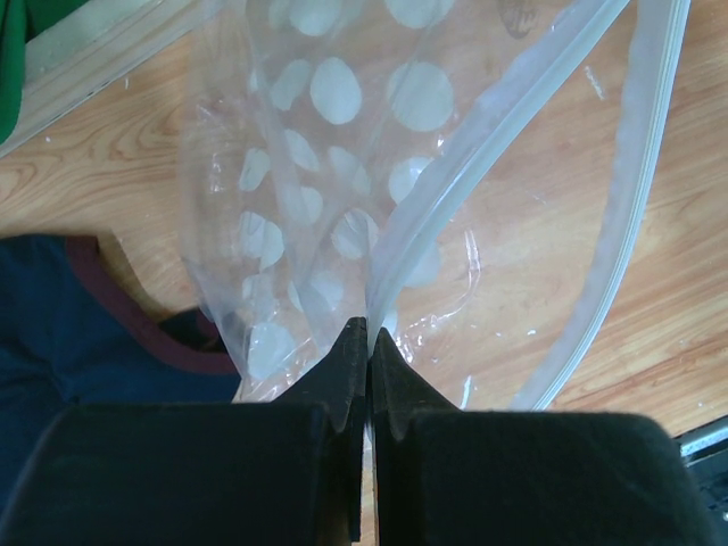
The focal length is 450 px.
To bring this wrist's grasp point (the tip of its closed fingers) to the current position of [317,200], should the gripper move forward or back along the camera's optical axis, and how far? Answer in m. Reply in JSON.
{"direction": "forward", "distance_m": 0.157}

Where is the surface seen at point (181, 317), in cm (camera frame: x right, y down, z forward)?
(-13.4, 2.9, 31.3)

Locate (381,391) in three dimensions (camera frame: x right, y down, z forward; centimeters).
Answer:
(0.2, 2.3, 8.9)

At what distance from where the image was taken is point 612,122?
12.61 inches

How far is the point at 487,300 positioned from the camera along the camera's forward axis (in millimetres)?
335

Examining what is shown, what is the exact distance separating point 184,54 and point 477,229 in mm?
233

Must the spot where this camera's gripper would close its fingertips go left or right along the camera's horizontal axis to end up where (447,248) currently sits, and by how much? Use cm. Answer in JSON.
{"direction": "right", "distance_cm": 5.7}

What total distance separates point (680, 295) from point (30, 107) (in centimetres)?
47.0

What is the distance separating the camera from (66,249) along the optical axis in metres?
0.282

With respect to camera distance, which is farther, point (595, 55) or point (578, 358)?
point (578, 358)

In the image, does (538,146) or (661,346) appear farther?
(661,346)

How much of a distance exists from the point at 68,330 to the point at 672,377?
0.454 meters

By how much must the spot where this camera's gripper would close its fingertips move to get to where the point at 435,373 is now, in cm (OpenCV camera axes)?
(5.0, 5.6, 19.3)

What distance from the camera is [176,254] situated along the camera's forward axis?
0.312 m

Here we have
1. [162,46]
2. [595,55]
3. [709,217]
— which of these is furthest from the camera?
[709,217]

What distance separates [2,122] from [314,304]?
0.199m

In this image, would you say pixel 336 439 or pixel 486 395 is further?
pixel 486 395

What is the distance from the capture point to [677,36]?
312mm

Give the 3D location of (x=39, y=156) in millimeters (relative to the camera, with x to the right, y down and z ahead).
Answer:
(-222, -81, 293)

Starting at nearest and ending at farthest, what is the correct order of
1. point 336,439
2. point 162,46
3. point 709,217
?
point 336,439, point 162,46, point 709,217

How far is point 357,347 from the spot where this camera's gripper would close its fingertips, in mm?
31

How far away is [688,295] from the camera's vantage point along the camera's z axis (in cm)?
34.8

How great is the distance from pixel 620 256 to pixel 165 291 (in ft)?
1.107

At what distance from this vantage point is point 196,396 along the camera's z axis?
306 mm

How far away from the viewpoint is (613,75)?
1.033 feet

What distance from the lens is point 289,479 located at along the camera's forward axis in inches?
1.26

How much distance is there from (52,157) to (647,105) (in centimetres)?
41.8
